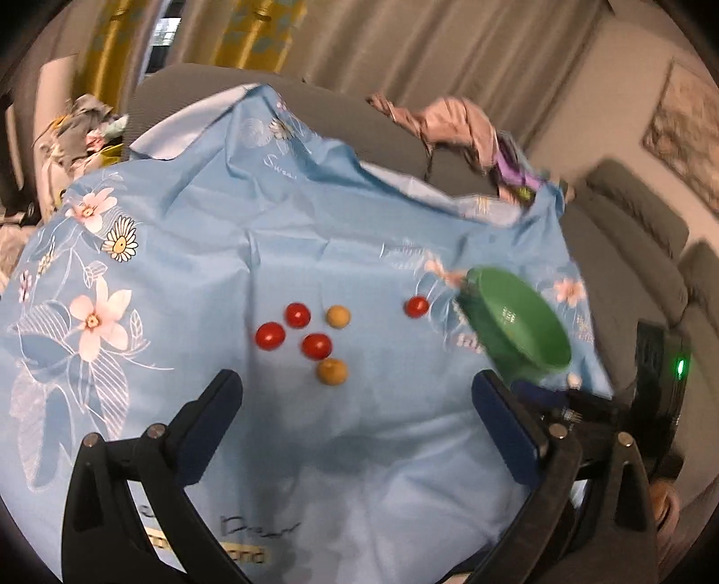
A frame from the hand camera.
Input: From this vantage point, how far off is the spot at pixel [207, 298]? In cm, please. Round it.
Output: 24
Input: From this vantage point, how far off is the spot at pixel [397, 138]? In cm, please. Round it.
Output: 61
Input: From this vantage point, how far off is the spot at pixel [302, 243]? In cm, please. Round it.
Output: 35
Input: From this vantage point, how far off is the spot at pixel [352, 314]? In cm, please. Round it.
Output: 33
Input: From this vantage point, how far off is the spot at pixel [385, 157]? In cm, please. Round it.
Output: 61
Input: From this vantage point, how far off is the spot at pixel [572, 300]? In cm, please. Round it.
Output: 65
